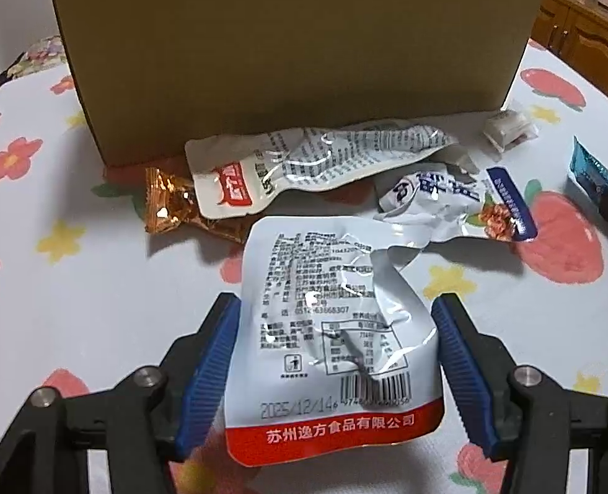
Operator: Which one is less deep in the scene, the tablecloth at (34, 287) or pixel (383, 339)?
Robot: Pixel (383, 339).
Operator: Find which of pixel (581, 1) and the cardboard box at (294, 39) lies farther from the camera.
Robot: Pixel (581, 1).
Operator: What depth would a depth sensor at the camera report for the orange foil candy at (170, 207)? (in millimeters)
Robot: 182 mm.
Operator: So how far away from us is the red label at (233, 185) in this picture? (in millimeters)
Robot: 185 mm.
